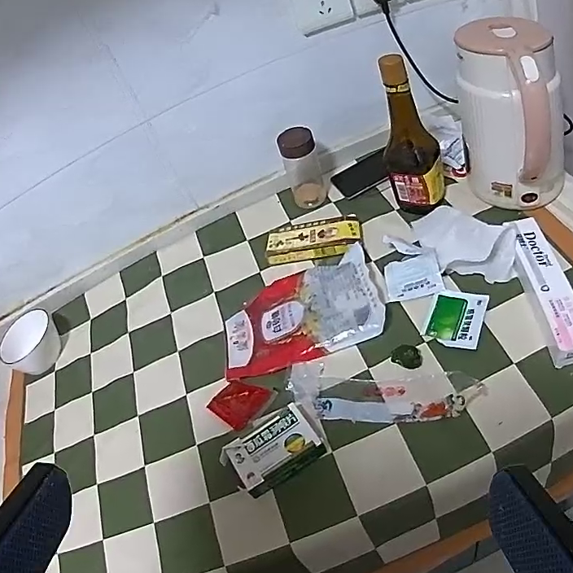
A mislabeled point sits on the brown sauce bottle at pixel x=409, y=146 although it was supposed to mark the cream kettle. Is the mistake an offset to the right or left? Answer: left
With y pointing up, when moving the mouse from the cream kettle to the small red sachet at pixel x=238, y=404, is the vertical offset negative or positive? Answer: negative
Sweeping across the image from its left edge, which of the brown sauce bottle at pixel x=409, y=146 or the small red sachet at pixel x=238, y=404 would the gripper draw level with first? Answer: the small red sachet
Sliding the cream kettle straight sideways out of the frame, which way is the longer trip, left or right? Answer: left
